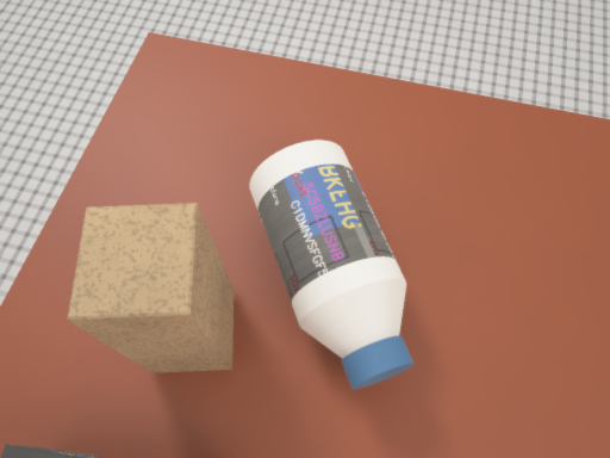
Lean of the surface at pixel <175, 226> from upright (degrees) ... 90 degrees
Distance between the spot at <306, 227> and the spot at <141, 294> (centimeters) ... 8.7cm
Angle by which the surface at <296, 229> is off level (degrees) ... 34 degrees
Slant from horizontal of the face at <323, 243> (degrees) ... 14 degrees
